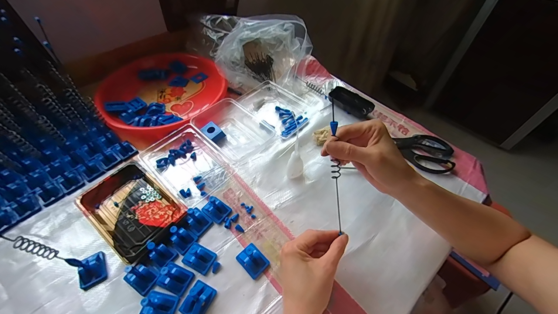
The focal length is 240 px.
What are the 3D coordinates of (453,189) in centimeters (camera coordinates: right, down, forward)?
(33.6, 6.2, 46.3)

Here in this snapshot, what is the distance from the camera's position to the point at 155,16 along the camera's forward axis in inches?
26.01

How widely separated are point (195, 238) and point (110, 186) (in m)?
0.192

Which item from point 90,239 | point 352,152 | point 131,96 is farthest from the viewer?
point 131,96

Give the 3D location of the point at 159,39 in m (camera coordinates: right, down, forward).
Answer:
(-0.346, -0.338, 0.692)

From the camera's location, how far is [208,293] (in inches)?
13.33

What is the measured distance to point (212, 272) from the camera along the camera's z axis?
36.2 centimetres

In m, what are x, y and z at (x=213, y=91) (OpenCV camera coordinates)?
(-0.170, -0.169, 0.623)

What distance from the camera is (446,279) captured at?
0.718 metres

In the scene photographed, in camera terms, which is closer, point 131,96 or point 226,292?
point 226,292

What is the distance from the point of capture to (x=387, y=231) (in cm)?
40.2

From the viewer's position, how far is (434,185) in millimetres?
323

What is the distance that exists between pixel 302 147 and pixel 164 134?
0.296m

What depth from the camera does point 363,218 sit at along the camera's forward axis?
1.363 feet

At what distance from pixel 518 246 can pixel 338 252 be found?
260mm

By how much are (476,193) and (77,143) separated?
31.71 inches

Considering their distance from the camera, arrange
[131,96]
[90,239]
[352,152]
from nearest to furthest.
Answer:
[352,152], [90,239], [131,96]

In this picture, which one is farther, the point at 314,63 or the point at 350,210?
the point at 314,63

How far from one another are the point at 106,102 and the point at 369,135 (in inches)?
23.85

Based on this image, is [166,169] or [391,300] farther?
[166,169]

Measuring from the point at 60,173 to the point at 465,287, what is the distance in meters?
1.047

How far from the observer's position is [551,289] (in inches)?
10.75

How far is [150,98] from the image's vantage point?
2.030ft
